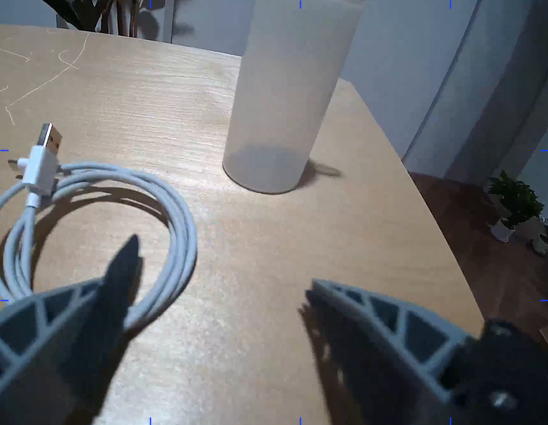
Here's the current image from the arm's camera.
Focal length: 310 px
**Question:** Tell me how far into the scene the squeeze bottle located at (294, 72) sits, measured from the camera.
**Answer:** ~139 mm.

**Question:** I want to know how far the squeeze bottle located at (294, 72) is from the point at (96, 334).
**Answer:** ~130 mm.

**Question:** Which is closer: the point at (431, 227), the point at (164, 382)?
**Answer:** The point at (164, 382).

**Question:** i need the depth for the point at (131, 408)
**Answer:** ~89 mm.

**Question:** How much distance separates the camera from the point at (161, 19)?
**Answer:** ~1185 mm.

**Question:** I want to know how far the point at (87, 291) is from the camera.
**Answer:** ~85 mm.

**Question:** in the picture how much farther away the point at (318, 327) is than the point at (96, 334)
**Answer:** ~47 mm.

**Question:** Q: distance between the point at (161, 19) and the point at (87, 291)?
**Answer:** ~1445 mm.

